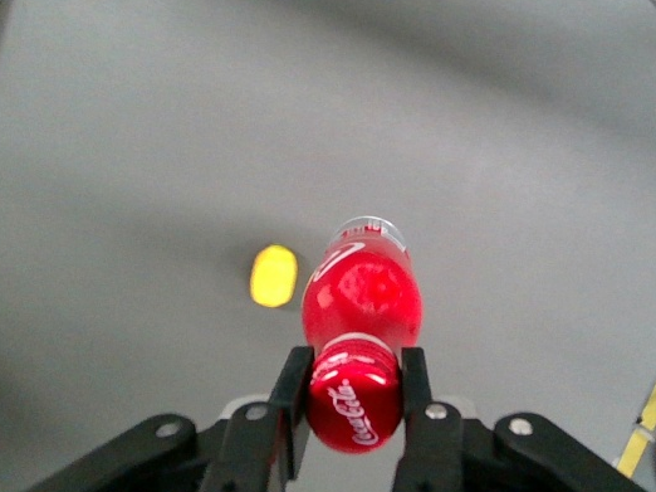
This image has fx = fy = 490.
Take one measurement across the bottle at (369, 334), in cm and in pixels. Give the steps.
True span ≈ 4.3 cm
Endpoints: (306, 334), (419, 334)
Span in pixels = 419 − 306 = 113 px
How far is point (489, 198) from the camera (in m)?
0.634
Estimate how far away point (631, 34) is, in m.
0.612
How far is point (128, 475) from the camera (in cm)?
9.1
